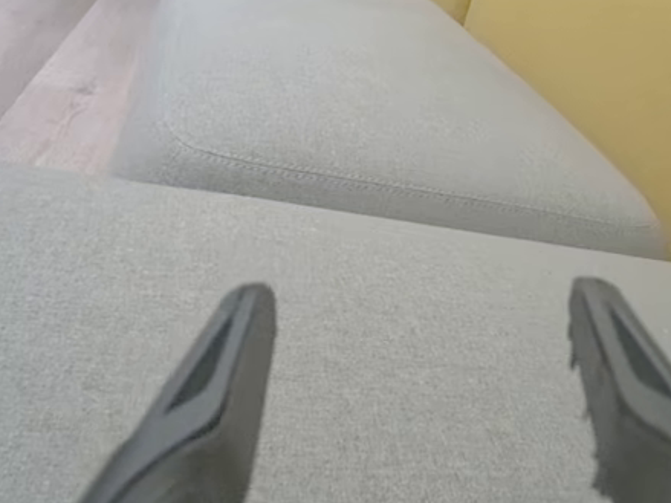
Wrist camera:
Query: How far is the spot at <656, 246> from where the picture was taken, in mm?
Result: 748 mm
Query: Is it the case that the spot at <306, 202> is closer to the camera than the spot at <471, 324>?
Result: No
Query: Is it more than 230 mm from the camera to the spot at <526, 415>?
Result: Yes
